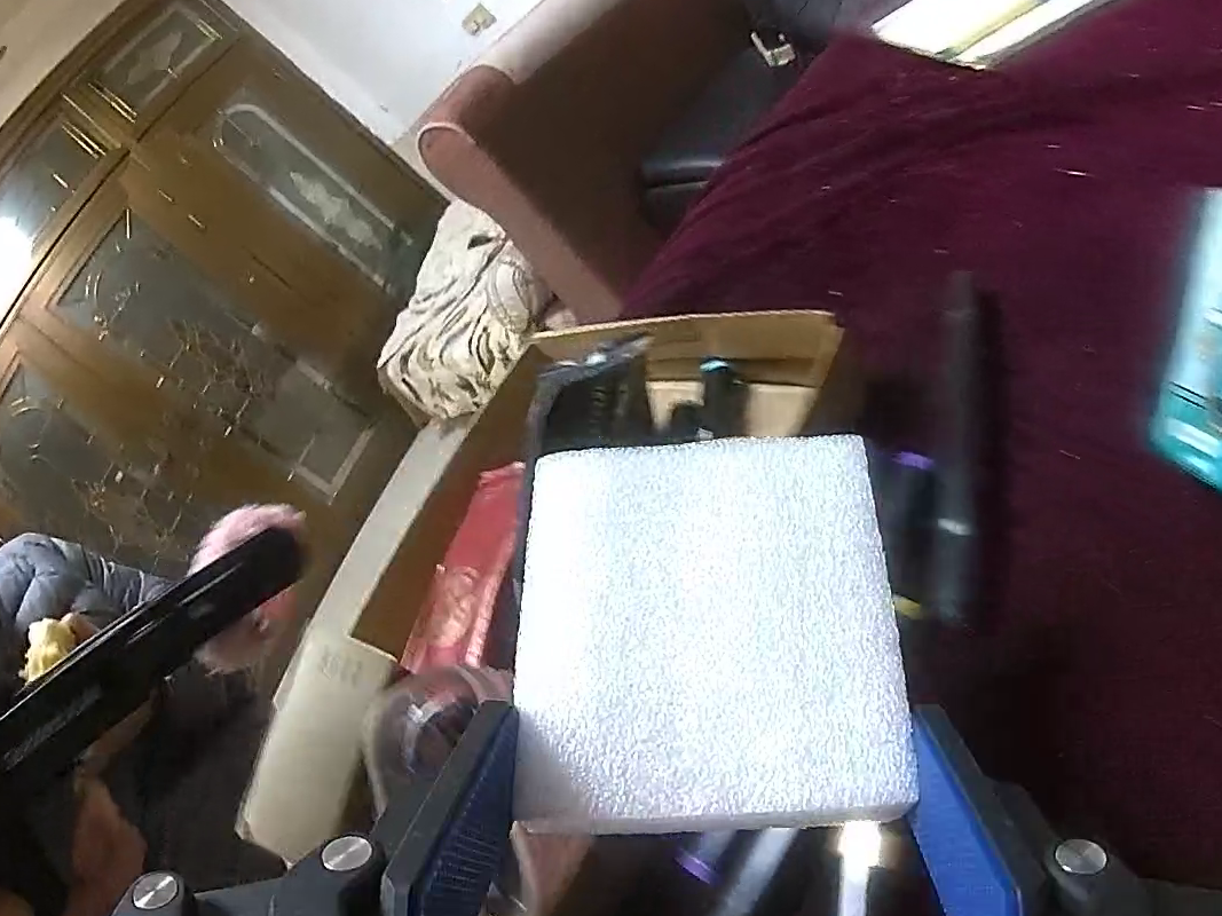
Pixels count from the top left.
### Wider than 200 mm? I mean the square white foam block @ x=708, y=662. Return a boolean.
False

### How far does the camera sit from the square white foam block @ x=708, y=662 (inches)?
4.7 in.

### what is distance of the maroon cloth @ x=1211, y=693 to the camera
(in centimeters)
13.6 cm.

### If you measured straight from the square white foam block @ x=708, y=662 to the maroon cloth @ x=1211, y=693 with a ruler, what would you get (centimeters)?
12.5 cm.

